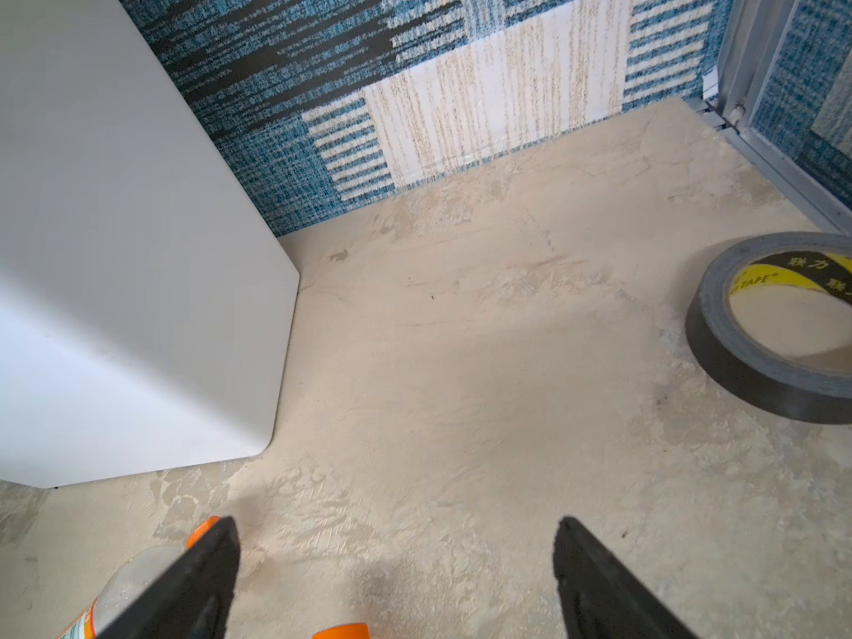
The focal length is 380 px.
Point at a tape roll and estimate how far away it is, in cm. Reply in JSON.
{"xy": [846, 267], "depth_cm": 22.1}
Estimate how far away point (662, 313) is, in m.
0.27
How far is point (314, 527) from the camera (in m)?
0.27
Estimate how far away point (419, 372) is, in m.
0.30
